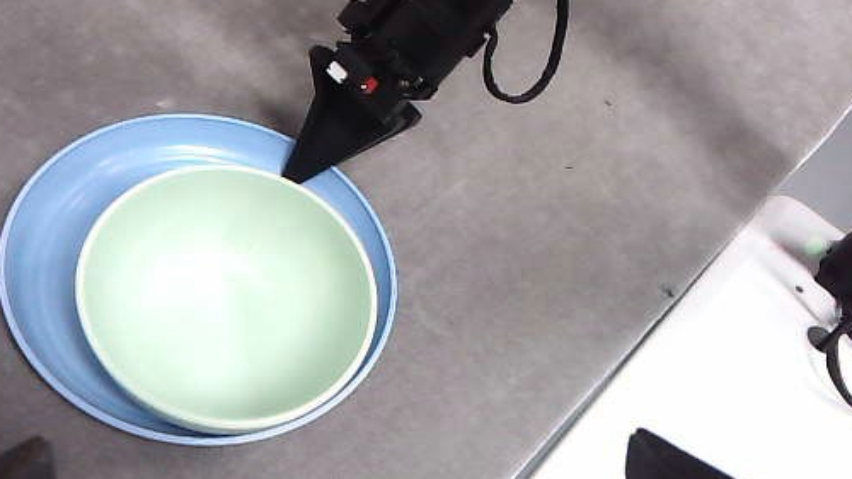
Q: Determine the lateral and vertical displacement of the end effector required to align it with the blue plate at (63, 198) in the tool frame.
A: It's 14.9 cm to the left and 3.8 cm down.
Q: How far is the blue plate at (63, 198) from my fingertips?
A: approx 33.1 cm
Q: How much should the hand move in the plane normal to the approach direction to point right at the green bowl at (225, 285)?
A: To center the green bowl at (225, 285) on the tool axis, the gripper moves 6.4 cm to the left and 8.3 cm down.
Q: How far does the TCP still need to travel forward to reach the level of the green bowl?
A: Still 28.1 cm.
